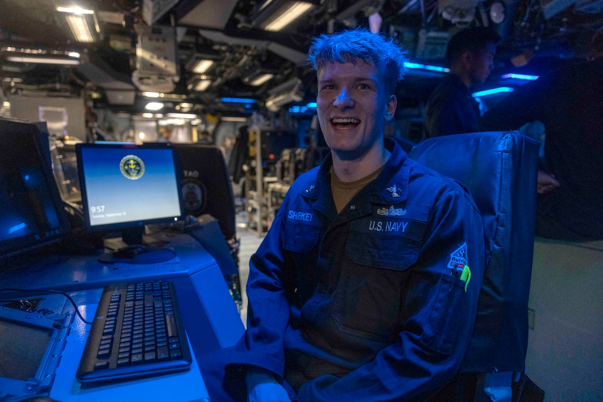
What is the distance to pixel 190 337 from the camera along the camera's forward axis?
4.31 ft

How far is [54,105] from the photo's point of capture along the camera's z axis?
655 centimetres

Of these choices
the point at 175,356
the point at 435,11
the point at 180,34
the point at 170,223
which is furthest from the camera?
the point at 180,34

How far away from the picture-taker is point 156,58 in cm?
429

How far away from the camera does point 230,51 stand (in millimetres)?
6180

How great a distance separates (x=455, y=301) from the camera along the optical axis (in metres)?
0.86

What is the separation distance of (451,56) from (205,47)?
5.26 meters

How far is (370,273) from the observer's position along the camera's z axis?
3.31 ft

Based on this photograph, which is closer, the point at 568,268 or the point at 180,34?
the point at 568,268

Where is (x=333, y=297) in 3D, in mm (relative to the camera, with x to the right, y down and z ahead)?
(99, 295, 1042)

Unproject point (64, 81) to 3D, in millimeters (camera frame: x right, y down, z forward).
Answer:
(-5195, -2627, 7461)

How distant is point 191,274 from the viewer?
1351 millimetres

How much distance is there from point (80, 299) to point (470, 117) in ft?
7.22

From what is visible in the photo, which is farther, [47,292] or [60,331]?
[47,292]

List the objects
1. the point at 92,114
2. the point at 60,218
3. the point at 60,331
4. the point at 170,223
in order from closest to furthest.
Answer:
the point at 60,331 → the point at 60,218 → the point at 170,223 → the point at 92,114

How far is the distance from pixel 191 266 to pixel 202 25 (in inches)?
156

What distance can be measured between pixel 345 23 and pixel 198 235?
2.98 meters

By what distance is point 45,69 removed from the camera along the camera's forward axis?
304 inches

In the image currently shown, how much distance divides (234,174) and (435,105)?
5845mm

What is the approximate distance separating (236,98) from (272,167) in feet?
14.2

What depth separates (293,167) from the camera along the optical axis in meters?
6.14

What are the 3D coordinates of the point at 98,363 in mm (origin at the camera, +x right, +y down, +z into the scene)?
(-422, 338, 709)

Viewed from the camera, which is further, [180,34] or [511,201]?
[180,34]
